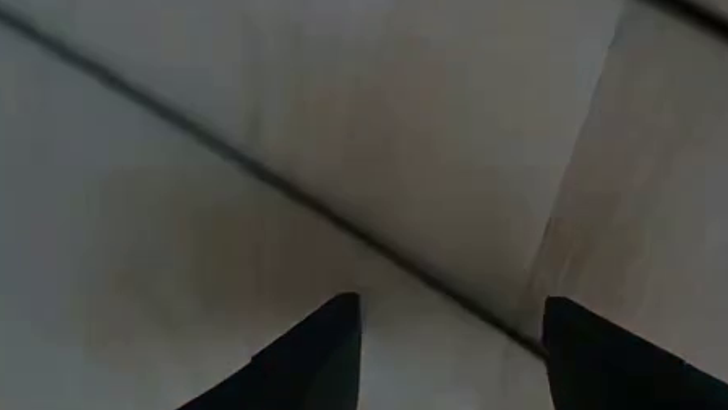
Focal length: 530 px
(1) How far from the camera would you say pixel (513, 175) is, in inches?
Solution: Approximately 4.2 in.
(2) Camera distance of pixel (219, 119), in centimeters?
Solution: Pixel (219, 119) sits about 10.3 cm away.
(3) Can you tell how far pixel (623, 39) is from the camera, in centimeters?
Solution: I'd say 10.1 cm.
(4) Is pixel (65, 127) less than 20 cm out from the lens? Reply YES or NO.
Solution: YES
